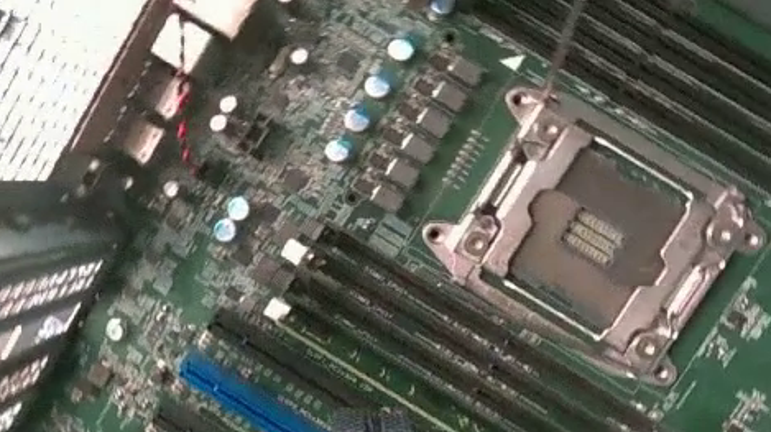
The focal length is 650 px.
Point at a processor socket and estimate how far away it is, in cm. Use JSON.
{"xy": [590, 227], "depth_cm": 22.8}
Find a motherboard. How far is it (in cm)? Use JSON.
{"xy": [584, 268], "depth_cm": 22.6}
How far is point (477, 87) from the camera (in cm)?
22.9
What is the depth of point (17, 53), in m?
0.155
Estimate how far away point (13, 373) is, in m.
0.212
